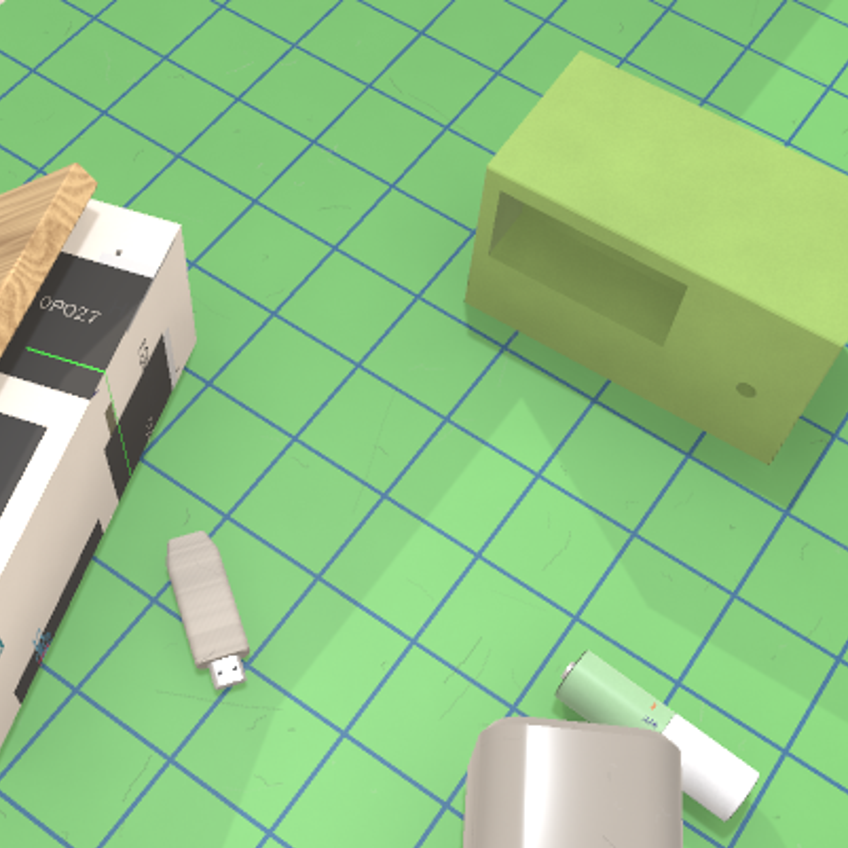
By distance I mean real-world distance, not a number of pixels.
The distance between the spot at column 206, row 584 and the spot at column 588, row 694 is 10.0 centimeters.
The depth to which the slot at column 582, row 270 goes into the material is 1.9 centimeters.
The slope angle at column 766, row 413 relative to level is 90°.
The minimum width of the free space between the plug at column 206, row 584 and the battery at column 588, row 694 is 7.7 centimeters.
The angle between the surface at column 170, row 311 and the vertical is 0°.
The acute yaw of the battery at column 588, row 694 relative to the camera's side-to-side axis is 37°.
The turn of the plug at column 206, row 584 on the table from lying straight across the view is 70°.
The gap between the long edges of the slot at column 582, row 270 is 2.7 centimeters.
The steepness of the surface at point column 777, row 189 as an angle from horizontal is 0°.
